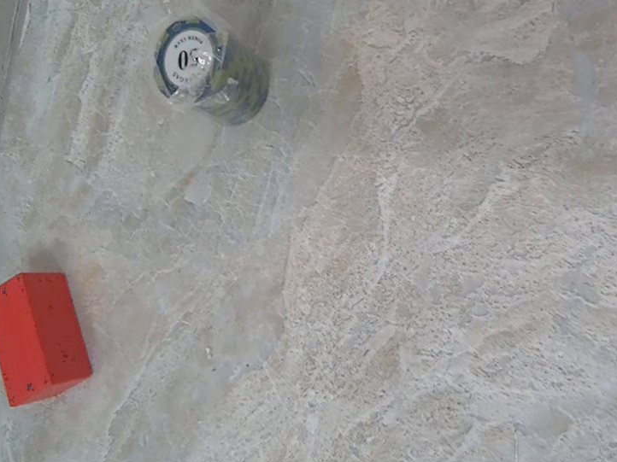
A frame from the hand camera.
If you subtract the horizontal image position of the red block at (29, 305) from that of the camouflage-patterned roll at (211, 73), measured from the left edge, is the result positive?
yes
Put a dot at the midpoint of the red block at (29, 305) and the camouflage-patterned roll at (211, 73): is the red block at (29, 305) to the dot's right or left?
left
